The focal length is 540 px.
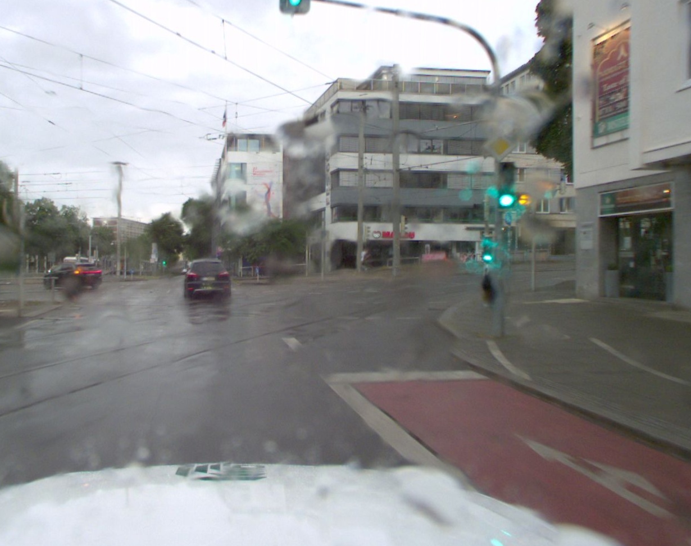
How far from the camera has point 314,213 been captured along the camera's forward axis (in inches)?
2264

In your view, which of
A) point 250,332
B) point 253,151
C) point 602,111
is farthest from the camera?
point 253,151

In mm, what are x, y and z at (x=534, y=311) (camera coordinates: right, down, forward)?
(4300, 904, 14777)

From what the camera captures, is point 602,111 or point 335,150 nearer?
point 602,111

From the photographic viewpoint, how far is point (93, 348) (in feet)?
28.5

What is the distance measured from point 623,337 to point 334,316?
593cm

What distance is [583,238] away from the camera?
17585mm

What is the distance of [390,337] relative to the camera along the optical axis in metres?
11.0

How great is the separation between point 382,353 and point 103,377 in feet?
14.6

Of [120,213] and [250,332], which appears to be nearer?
[250,332]

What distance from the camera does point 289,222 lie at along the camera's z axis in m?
54.4

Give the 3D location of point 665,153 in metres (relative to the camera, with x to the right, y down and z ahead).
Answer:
(6.30, -2.47, 13.16)

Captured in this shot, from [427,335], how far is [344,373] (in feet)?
13.2

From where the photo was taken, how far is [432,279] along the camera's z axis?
27866 millimetres

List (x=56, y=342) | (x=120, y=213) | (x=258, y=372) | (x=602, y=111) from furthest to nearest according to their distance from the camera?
(x=120, y=213), (x=602, y=111), (x=56, y=342), (x=258, y=372)

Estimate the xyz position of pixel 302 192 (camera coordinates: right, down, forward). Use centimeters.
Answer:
(-539, -907, 6262)

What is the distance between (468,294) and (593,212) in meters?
5.16

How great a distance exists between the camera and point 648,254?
17146 mm

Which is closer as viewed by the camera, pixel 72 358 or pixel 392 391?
pixel 392 391

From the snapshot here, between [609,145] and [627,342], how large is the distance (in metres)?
7.96

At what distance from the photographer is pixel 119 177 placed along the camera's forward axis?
1982 inches

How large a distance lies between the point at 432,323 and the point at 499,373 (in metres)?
6.02

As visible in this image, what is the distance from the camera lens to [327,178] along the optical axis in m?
52.6
